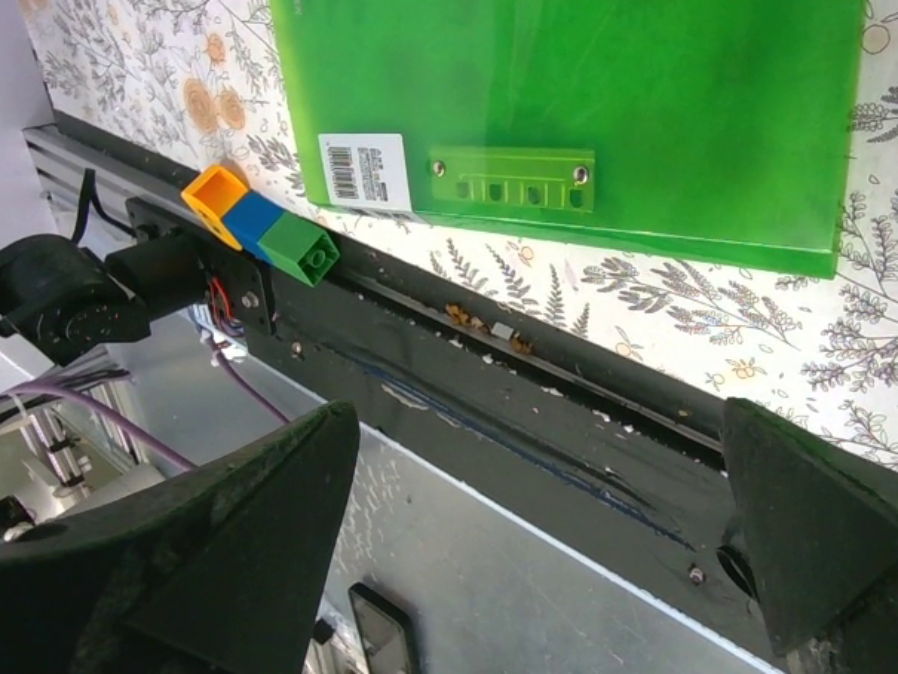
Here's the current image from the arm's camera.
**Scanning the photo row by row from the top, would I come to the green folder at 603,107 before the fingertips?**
yes

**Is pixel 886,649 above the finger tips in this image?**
no

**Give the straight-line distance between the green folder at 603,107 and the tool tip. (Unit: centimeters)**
18.2

